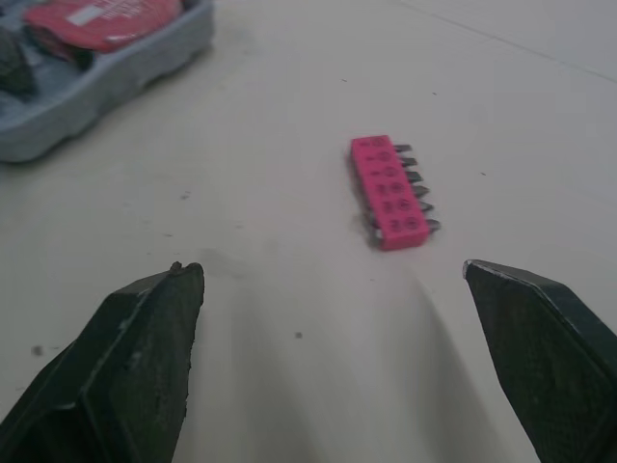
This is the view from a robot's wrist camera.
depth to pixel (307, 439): 98 millimeters
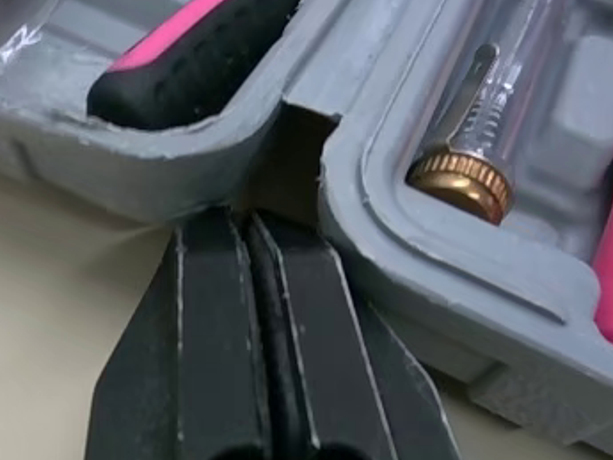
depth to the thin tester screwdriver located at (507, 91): 105 millimeters
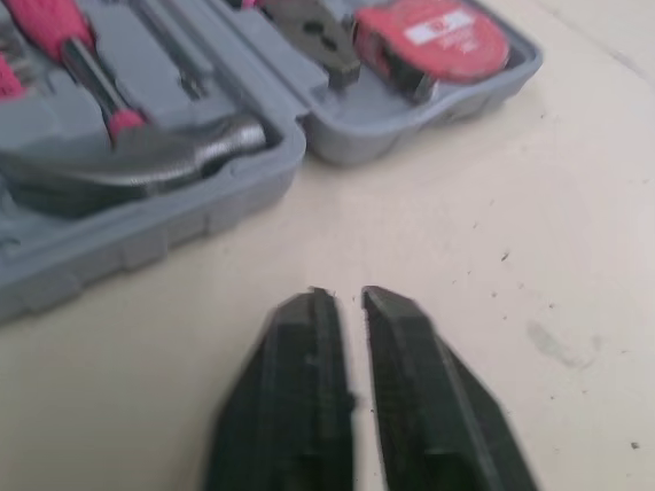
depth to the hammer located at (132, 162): 121 millimeters
